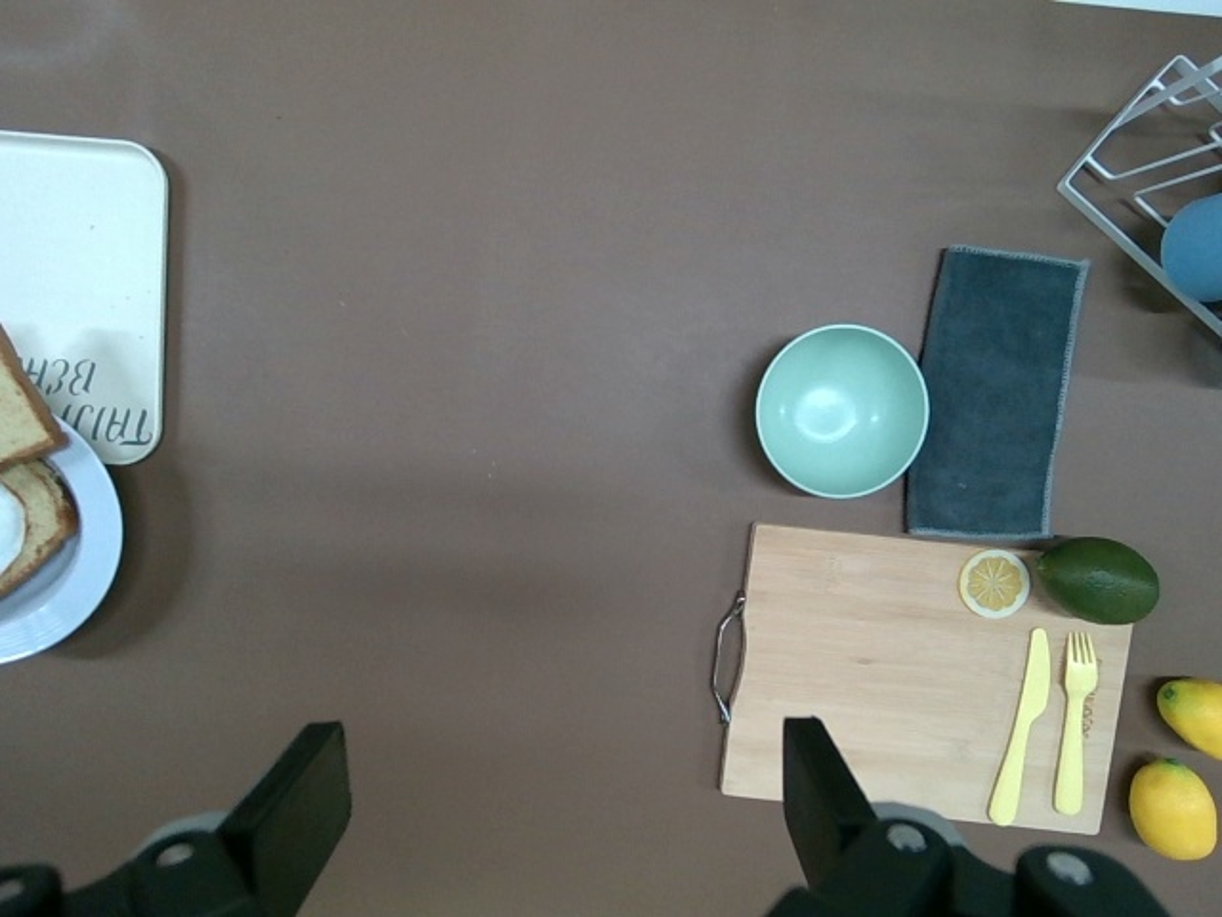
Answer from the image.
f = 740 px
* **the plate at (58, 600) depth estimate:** 23 in
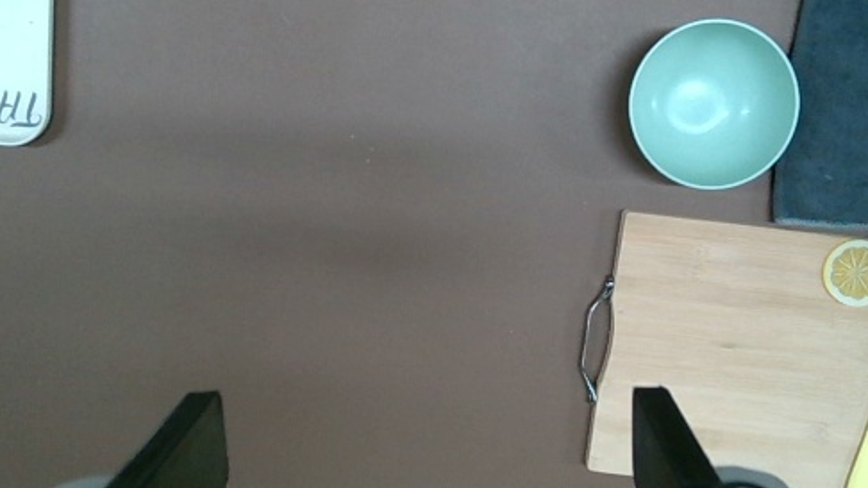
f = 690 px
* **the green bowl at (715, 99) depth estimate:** 23 in
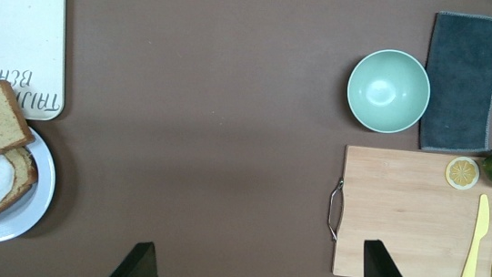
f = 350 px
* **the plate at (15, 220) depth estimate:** 24 in
